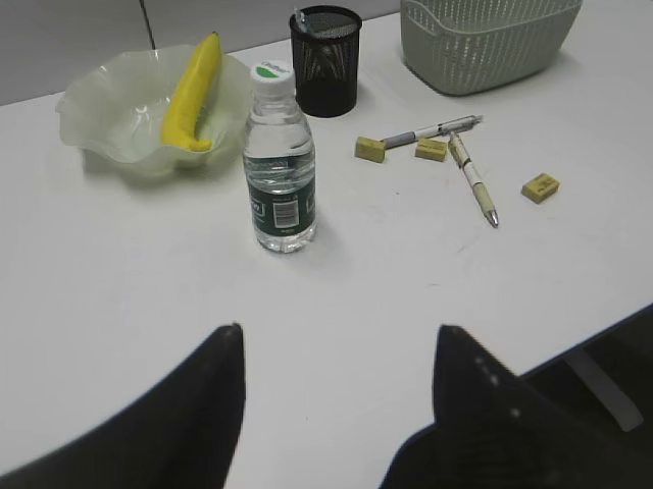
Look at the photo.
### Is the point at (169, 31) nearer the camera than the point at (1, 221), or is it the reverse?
The point at (1, 221) is the nearer one.

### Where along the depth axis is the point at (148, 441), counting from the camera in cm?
Roughly 7.2 cm.

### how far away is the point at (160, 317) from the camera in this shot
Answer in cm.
About 41.2 cm.

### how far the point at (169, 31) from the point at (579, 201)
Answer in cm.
Roughly 53.7 cm.

